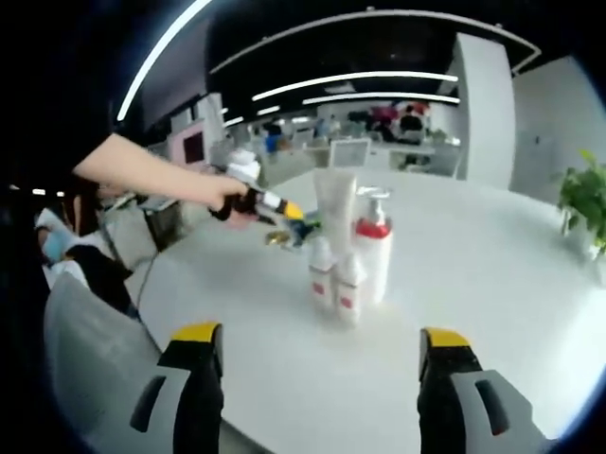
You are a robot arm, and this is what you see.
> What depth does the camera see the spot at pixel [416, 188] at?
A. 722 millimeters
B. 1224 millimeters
A
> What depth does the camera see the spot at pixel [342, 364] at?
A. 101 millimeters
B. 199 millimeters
B
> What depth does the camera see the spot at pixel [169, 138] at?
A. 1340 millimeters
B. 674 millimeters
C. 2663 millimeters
B
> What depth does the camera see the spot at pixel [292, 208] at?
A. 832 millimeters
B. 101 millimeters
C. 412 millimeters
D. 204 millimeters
C
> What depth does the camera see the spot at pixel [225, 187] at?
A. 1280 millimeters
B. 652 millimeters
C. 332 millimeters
C
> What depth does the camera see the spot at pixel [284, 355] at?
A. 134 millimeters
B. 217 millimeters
B
